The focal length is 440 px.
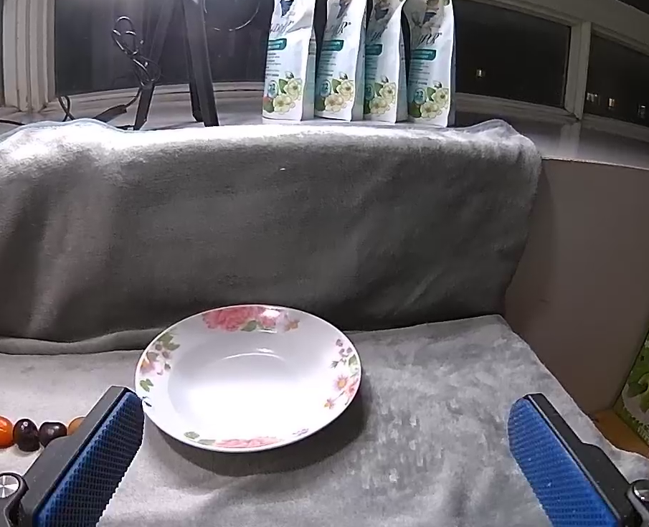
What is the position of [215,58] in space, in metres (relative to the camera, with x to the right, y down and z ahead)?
(-0.281, -0.530, 1.030)

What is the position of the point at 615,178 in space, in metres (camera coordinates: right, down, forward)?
(0.354, -0.104, 0.446)

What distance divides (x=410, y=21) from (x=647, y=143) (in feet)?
4.506

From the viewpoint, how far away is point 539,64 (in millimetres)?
1165

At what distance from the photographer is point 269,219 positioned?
383 millimetres

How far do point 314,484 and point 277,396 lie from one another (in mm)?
92

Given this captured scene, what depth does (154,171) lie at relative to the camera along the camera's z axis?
345 millimetres

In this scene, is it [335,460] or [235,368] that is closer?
[335,460]

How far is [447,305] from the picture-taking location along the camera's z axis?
1.492 ft

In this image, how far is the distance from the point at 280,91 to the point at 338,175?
0.202 meters

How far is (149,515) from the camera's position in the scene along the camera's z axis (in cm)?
23.4

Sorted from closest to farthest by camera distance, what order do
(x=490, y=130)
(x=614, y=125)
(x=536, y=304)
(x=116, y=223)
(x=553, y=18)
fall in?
1. (x=116, y=223)
2. (x=490, y=130)
3. (x=536, y=304)
4. (x=553, y=18)
5. (x=614, y=125)

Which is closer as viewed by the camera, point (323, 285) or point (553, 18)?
point (323, 285)

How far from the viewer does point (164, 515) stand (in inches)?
9.30

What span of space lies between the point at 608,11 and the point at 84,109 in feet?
5.338

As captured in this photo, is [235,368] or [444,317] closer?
[235,368]

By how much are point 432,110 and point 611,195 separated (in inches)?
10.17

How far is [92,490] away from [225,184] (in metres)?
0.310

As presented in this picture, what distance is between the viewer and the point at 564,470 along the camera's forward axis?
81 millimetres

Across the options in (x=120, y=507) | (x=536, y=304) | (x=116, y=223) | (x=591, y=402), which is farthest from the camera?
(x=591, y=402)

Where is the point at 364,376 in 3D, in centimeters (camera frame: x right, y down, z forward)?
(3.5, 9.9, 37.8)

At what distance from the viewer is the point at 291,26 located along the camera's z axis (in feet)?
1.560

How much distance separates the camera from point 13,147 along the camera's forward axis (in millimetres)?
325
